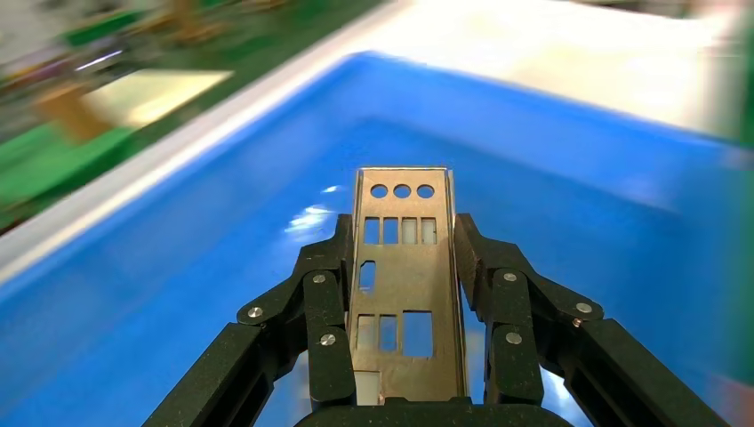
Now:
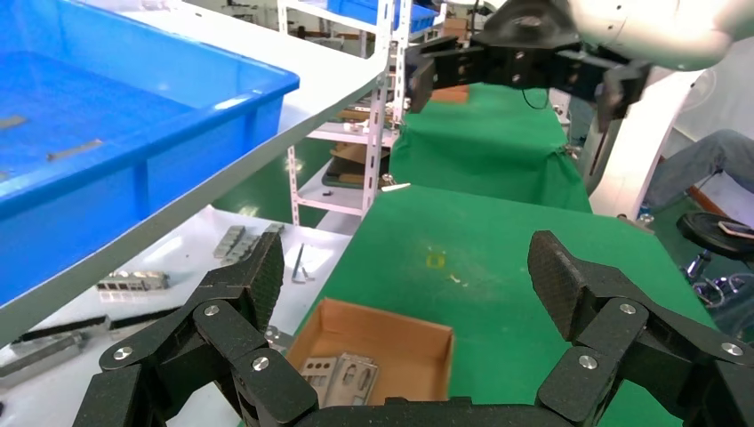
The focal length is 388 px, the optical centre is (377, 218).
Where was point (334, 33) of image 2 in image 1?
out of view
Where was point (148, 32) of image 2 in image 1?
[474, 92]
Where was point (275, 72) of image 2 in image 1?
[645, 133]
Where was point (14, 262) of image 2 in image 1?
out of view
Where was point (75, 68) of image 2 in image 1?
[383, 128]
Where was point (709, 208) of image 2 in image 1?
out of view
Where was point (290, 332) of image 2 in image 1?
hidden
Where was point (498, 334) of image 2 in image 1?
out of view
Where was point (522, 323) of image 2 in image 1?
out of view
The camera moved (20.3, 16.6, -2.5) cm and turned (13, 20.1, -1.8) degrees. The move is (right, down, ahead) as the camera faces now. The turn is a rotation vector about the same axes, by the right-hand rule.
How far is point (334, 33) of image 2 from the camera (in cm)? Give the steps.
Match in image 1: out of view, so can't triangulate
Estimated depth ≈ 618.1 cm
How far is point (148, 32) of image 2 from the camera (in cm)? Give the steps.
Match in image 1: (474, 92)
Lens distortion: small
Corrected for the turn = (474, 92) rotated by (-13, -20.1, 1.8) degrees = (336, 188)
Disparity in x = 336 − 148 = 188 px
Pixels from centre = 336 − 377 = -41 px
Depth = (focal length × move right − pixels from centre × move ahead) / disparity = (388 × 20.3 − (-41) × (-2.5)) / 188 = (7876.4 − 102.5) / 188 = 7773.9 / 188 = 41.4 cm
